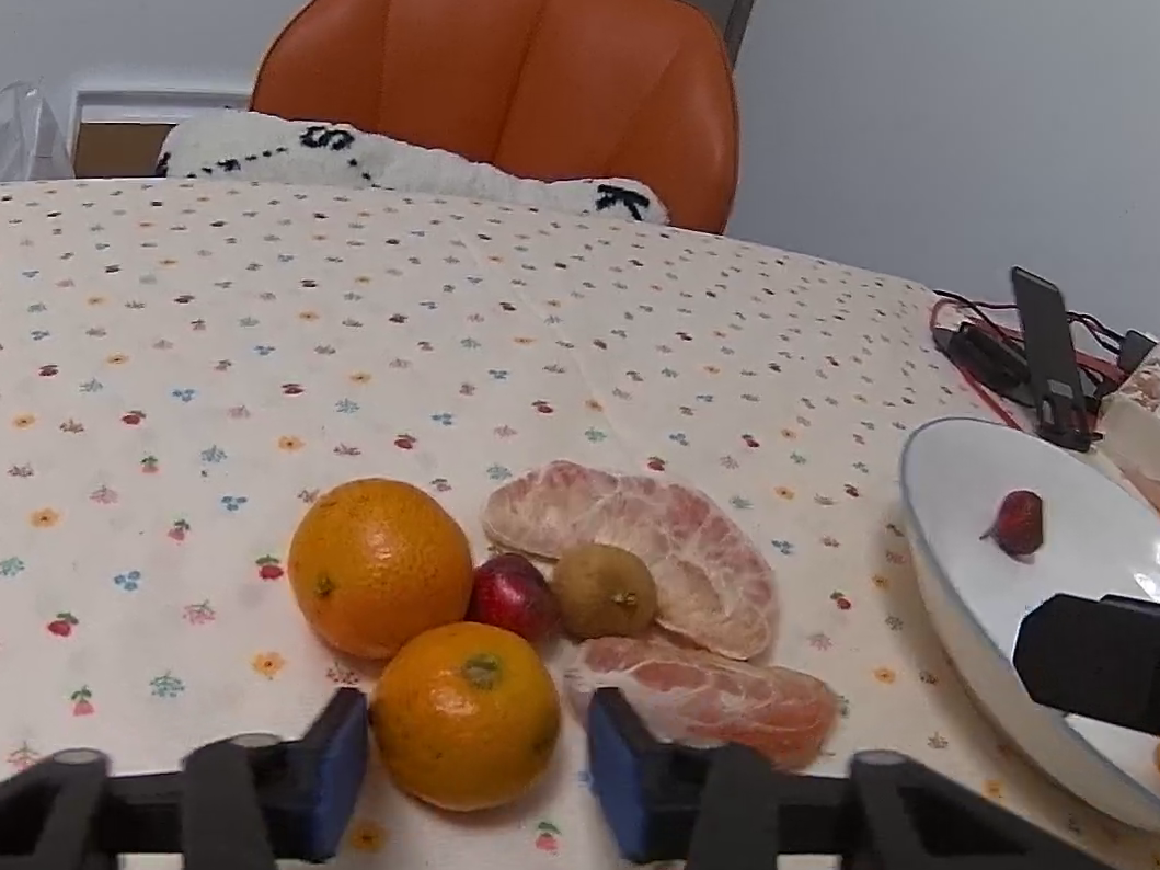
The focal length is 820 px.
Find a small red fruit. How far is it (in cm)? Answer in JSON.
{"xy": [1017, 529], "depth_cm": 27.5}
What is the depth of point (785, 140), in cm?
144.8
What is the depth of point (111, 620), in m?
0.183
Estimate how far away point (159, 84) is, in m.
1.378
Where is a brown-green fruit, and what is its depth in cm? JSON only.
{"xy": [603, 584], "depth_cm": 20.2}
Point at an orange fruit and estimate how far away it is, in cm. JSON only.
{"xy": [378, 564], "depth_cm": 17.2}
